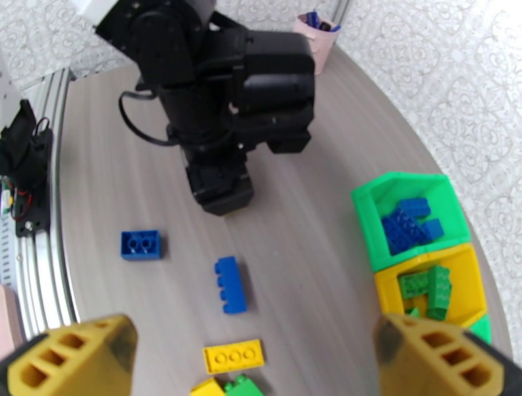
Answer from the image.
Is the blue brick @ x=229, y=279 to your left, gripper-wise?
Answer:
Yes
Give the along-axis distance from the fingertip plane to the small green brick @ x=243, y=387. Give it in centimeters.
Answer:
Around 5.9 cm to go.
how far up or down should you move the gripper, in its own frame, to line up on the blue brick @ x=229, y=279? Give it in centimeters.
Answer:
The gripper's vertical error to the blue brick @ x=229, y=279, expressed in its own frame, is 12.2 cm down.
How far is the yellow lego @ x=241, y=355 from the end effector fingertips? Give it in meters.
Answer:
I'd put it at 0.215 m.
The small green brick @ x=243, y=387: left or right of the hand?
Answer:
left
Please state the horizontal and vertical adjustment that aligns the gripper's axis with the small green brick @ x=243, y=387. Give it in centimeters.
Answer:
The gripper should go 1.7 cm left and 19.3 cm down.
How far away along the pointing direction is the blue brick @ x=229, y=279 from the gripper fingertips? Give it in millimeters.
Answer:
It's 158 mm.
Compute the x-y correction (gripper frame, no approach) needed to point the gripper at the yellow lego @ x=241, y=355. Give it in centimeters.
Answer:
The sideways and vertical offset from the gripper's axis to the yellow lego @ x=241, y=355 is 2.0 cm left and 18.9 cm down.
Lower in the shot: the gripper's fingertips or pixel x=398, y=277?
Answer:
In the shot, the gripper's fingertips appear lower than pixel x=398, y=277.
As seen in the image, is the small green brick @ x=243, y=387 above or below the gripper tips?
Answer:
The small green brick @ x=243, y=387 appears below the gripper tips in the image.
